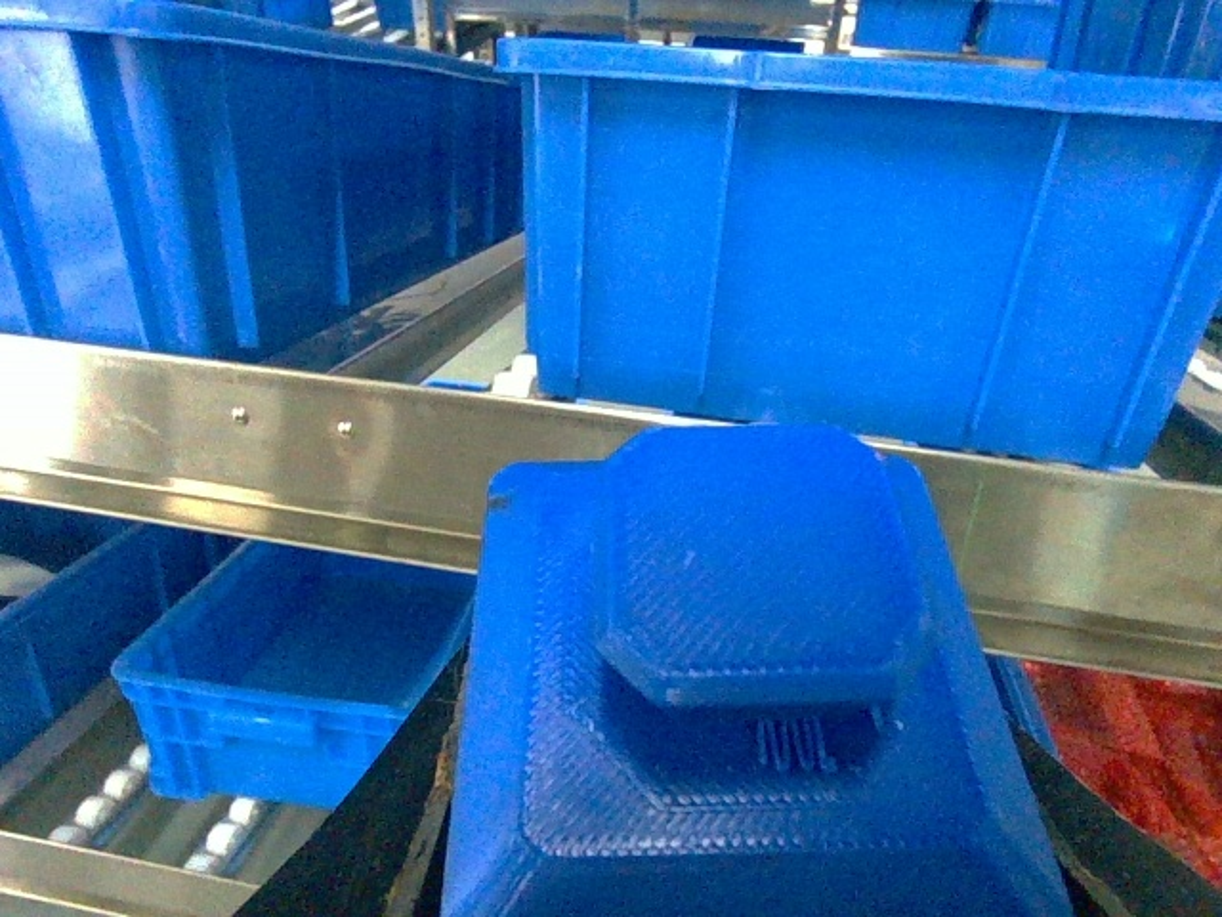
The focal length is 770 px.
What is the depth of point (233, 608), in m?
0.893
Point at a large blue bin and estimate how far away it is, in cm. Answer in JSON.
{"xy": [697, 772], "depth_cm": 6.2}
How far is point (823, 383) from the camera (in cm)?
36.9
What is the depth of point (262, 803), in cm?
79.2
